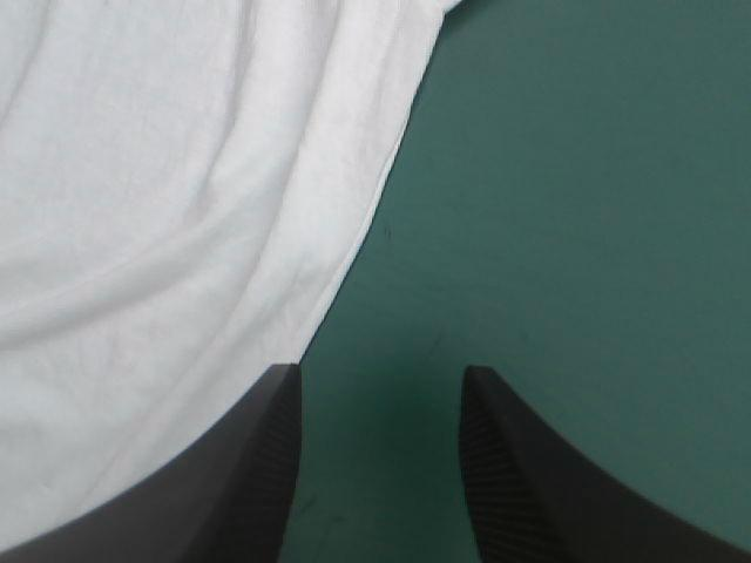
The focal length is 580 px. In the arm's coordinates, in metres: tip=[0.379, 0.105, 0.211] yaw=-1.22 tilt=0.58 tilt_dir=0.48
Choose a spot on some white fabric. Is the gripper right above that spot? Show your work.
White fabric: pixel (200, 147)
Spot straight below the gripper: (399, 392)
Gap right in the picture: about -0.095 m
Gap up in the picture: about 0.110 m
Picture right, in the arm's axes = (cos(yaw), sin(yaw)) = (cos(-1.22), sin(-1.22)) = (0.344, -0.939)
Picture up, in the arm's axes = (-sin(yaw), cos(yaw)) = (0.939, 0.344)
Move = gap right * picture right + gap up * picture up = -0.095 * (0.344, -0.939) + 0.110 * (0.939, 0.344) = (0.071, 0.127) m
Goal = tip + move = (0.379, 0.105) + (0.071, 0.127) = (0.450, 0.232) m
Length of the move = sqrt(0.071^2 + 0.127^2) = 0.145 m
Lined up (within 0.02 m)? 0.145 >= 0.02, so no
